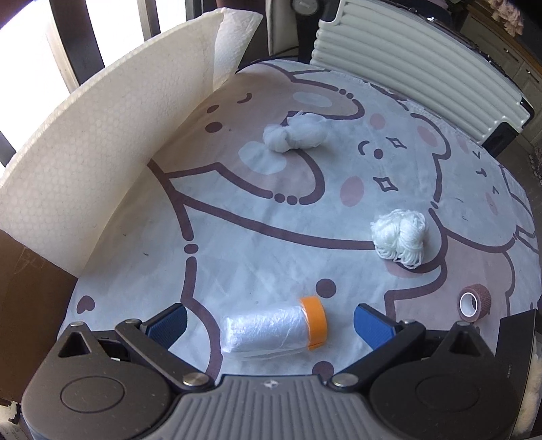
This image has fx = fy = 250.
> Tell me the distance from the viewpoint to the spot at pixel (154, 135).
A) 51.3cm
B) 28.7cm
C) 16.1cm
B
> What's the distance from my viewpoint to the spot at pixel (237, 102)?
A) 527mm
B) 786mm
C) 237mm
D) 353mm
D
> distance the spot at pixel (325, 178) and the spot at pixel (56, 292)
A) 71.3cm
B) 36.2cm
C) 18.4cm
B
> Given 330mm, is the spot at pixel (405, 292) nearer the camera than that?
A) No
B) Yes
B
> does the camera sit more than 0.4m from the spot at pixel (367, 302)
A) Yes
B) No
B
